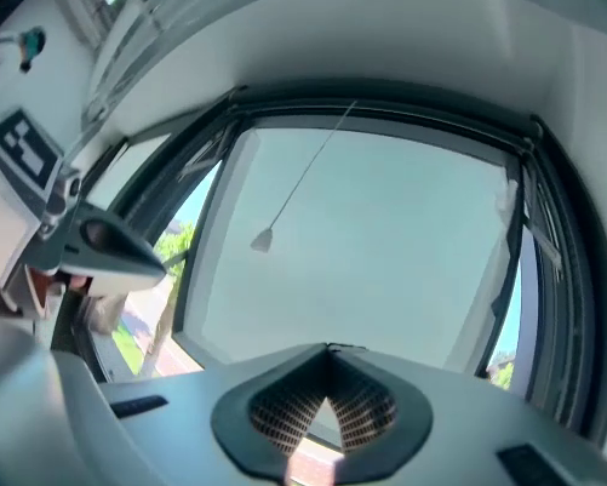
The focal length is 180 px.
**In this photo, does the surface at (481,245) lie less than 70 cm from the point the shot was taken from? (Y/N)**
Y.

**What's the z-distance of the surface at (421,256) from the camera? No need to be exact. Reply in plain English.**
It's 33 cm away.

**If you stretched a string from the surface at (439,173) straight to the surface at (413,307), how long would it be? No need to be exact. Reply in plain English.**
I get 31 cm.

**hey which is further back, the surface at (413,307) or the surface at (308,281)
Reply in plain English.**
It's the surface at (308,281).

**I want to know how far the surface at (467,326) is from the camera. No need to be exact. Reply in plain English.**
Depth: 26 cm.

